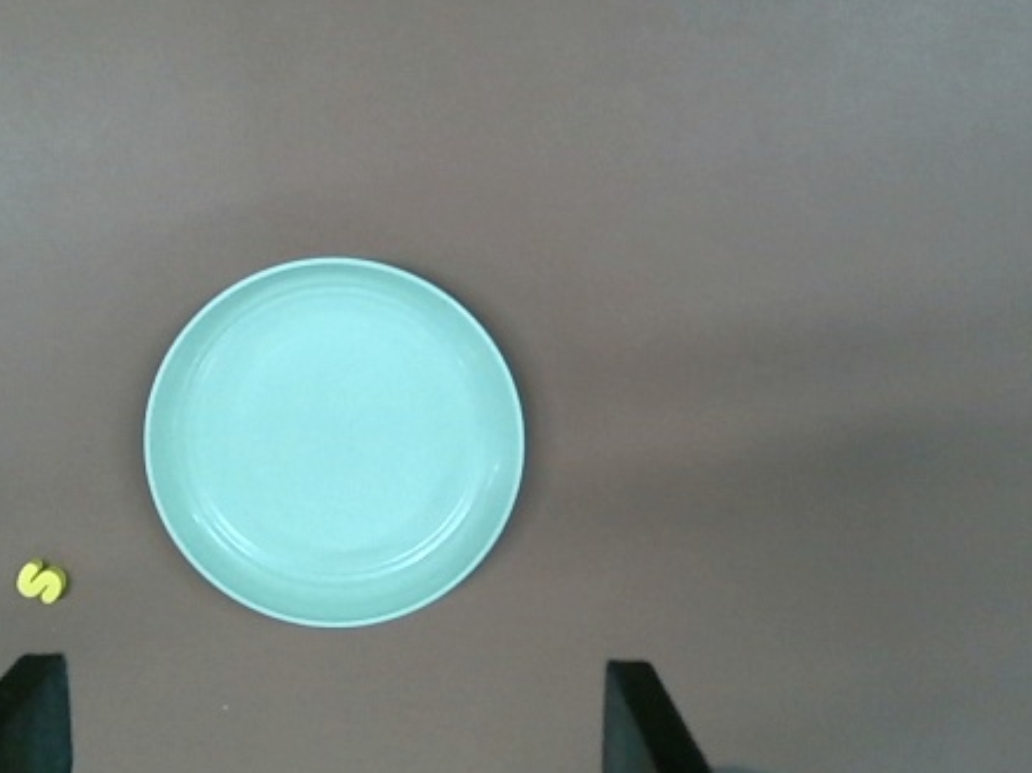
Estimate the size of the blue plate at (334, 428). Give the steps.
Actual span ≈ 19.7 cm
Opposite edges: (146, 442), (523, 442)
Span in pixels = 523 − 146 = 377 px
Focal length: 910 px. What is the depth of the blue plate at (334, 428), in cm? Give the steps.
Depth = focal length × actual span ÷ span in pixels = 910 × 19.7 ÷ 377 = 47.6 cm
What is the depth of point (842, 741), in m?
0.527
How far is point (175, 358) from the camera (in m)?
0.468
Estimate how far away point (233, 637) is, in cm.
51.9
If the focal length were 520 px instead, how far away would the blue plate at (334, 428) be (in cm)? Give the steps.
Depth = focal length × actual span ÷ span in pixels = 520 × 19.7 ÷ 377 = 27.2 cm
